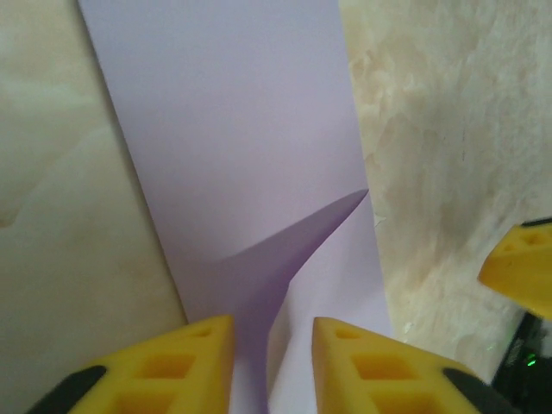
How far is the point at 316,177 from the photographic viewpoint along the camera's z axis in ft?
0.426

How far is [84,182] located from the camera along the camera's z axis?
0.252 feet

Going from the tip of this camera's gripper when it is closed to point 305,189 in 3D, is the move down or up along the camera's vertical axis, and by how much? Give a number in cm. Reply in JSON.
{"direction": "up", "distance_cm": 4.2}

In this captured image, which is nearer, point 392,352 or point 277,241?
point 392,352

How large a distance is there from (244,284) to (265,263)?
1.0 centimetres

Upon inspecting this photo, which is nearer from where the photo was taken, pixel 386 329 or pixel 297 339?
pixel 297 339

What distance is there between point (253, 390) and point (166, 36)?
112 mm

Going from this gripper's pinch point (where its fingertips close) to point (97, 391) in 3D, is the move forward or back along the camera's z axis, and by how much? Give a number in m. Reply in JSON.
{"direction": "back", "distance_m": 0.037}

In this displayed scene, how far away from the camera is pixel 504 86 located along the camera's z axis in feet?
0.915

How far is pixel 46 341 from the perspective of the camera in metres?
0.074

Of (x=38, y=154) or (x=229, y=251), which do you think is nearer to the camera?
(x=38, y=154)

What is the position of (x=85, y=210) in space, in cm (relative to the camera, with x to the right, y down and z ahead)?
(-4.2, 0.0, 7.8)

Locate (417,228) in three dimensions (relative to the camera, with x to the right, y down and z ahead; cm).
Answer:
(8.3, 1.1, 18.9)

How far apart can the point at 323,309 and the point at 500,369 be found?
0.980 ft

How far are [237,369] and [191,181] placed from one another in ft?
0.206

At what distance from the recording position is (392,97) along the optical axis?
16.3 cm

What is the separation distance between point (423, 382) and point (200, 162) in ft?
0.243

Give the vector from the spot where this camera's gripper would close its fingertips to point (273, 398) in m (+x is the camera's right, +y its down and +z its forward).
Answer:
(0.000, 0.034, 0.028)

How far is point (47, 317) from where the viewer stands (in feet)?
0.242

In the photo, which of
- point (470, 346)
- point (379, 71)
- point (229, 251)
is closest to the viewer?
point (229, 251)

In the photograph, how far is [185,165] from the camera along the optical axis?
9.3cm

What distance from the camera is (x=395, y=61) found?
163mm

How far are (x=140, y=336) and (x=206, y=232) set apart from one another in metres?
0.033

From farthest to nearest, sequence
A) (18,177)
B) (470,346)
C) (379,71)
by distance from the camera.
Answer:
(470,346) → (379,71) → (18,177)

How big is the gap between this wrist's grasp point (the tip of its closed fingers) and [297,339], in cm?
3.9

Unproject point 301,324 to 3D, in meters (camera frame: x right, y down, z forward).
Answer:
(0.012, 0.044, 0.129)

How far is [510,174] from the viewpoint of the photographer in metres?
0.306
